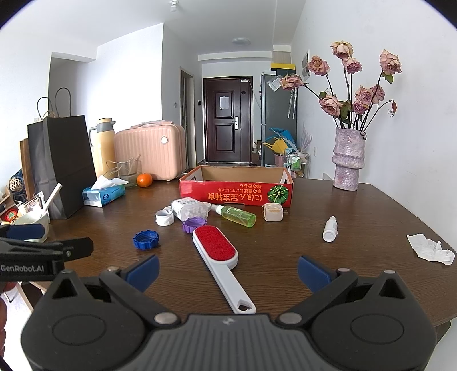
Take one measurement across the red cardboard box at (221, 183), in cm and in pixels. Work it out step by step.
Physical size: about 32.5 cm
Edge pixels: (179, 182), (292, 187)
Apparent size = sqrt((292 - 179)^2 + (187 - 182)^2) = 113 px
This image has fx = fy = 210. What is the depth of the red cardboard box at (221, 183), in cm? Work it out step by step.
Depth = focal length * physical size / apparent size = 210 * 32.5 / 113 = 60.4 cm
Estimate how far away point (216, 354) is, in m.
0.04
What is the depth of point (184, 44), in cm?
316.2
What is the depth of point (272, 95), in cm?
292.9
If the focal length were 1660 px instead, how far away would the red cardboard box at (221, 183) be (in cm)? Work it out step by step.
Depth = focal length * physical size / apparent size = 1660 * 32.5 / 113 = 477.4 cm
